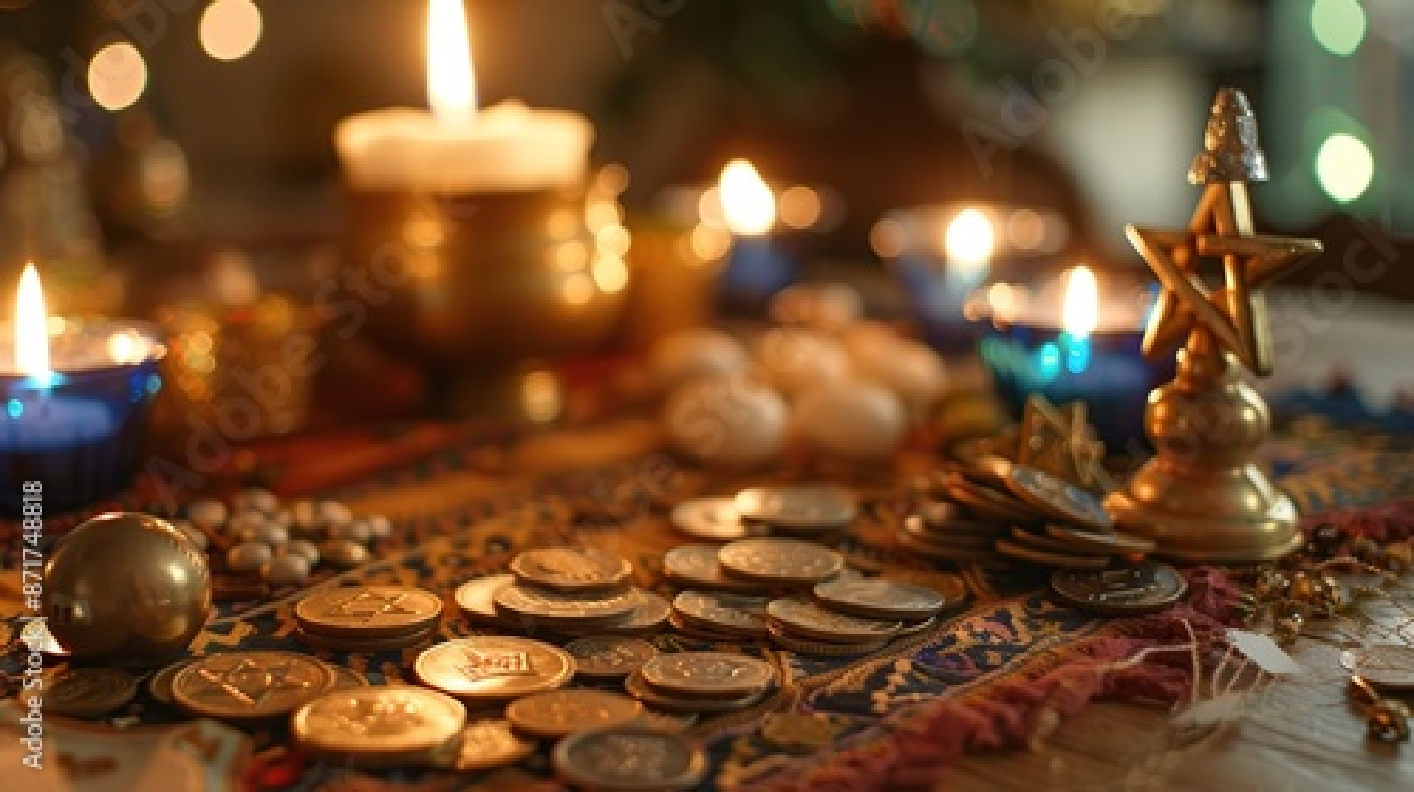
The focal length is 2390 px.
**Question:** So how long's the brass candle holder @ (1214, 360)?
**Answer:** Approximately 0.10 m.

**Question:** How long is the gold chocolate coin @ (380, 722) please?
**Answer:** Approximately 0.03 m.

**Question:** How far from the camera would you say the pile of gold coins @ (1016, 519) is?
**Answer:** Approximately 0.49 m.

**Question:** Which is closer to the camera if you compare the tea light candle @ (1073, 352) and the star topper @ (1223, 244)?
**Answer:** The star topper.

**Question:** width of the star topper @ (1223, 244)?
**Answer:** Approximately 0.04 m.

**Question:** Do you know how wide the tea light candle @ (1073, 352) is?
**Answer:** Approximately 0.05 m.

**Question:** Tell me how wide the blue candle holder @ (962, 258) is.
**Answer:** Approximately 0.05 m.

